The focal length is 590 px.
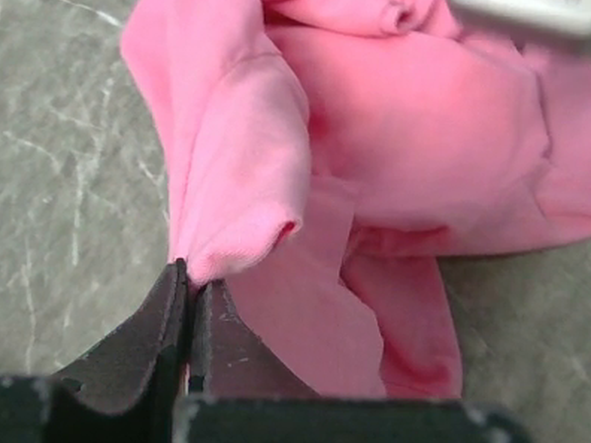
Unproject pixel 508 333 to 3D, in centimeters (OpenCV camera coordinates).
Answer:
(10.3, 5.5, 30.1)

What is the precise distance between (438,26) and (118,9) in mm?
268

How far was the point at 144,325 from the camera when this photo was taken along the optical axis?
0.326 ft

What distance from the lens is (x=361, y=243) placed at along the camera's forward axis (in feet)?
1.043

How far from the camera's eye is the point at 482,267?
0.315 metres

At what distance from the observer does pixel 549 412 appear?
0.284 m

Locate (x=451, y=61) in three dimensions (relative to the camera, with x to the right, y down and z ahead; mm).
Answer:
(85, -88, 332)

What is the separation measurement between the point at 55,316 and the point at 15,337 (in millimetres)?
38

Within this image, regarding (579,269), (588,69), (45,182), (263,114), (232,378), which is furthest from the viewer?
(45,182)

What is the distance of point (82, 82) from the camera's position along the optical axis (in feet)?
1.516

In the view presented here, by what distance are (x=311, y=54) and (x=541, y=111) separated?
132 mm

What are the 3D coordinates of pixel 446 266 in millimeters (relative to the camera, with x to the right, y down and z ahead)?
(79, 23, 321)

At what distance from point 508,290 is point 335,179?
106 millimetres

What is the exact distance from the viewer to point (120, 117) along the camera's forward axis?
17.12 inches

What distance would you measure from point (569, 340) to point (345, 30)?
0.205m

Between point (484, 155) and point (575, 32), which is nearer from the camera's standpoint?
point (575, 32)

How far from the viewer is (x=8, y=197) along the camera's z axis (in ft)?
1.468

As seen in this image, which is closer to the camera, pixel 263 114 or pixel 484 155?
pixel 263 114

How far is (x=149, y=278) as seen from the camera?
1.242 feet

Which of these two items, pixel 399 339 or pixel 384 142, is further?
pixel 384 142

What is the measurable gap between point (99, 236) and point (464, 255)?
0.243 meters

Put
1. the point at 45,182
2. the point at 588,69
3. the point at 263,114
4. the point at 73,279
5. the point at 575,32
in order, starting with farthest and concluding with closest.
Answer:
the point at 45,182 > the point at 73,279 > the point at 588,69 > the point at 263,114 > the point at 575,32

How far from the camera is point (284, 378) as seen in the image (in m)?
0.082
